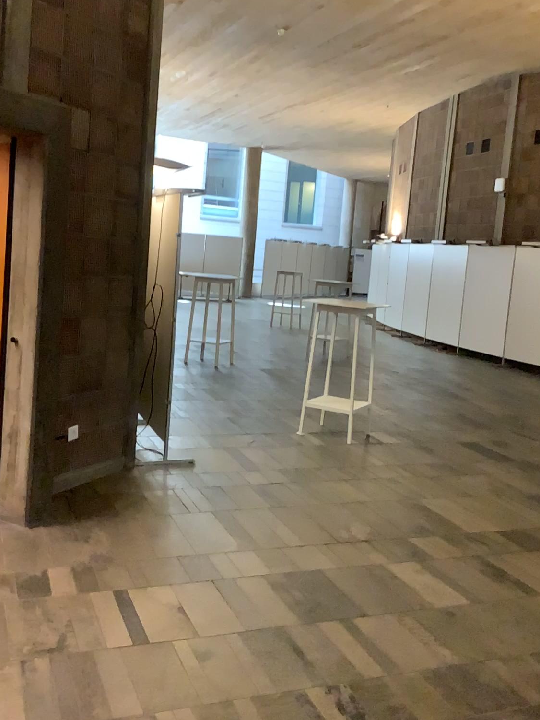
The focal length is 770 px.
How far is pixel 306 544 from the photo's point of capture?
13.8 ft

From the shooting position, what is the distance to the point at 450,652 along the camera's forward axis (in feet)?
10.4

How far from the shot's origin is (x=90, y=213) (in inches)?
187

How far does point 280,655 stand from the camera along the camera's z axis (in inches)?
120

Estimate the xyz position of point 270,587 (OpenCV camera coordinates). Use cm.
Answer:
(0, 105, 363)

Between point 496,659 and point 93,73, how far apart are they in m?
3.84

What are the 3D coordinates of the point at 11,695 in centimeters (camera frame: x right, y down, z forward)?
(-87, 113, 268)

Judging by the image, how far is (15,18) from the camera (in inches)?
156

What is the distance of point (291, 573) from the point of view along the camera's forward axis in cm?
381

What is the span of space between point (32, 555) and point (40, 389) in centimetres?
88

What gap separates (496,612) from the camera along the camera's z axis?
356 centimetres

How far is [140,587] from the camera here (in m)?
3.55

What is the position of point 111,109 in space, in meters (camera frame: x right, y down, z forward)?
(-1.00, -1.59, 4.81)

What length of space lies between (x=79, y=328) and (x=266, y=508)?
160 cm

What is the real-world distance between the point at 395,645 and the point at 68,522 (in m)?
1.96

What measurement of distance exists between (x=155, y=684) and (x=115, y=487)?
7.41 ft

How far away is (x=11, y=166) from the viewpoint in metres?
4.05
